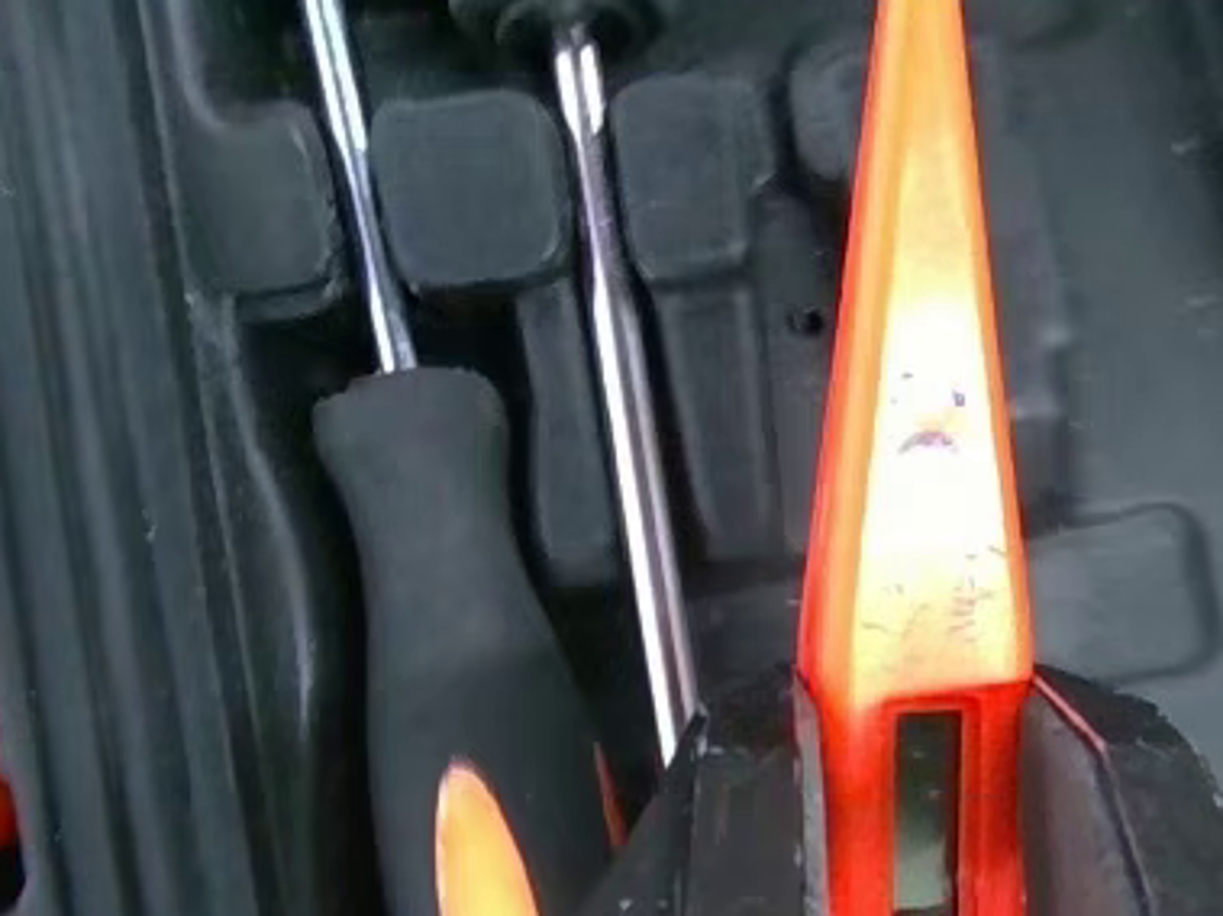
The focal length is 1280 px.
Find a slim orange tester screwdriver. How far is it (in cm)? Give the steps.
Location: (914, 588)
Opposite edges: (803, 618), (1028, 607)
Span in pixels = √((1028 - 803)² + (618 - 607)²) = 225 px
True span ≈ 1.6 cm
Depth = focal length × true span / span in pixels = 1280 × 1.6 / 225 = 9.1 cm
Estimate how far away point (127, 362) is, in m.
0.115
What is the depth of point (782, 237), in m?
0.131
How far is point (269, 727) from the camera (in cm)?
11.8
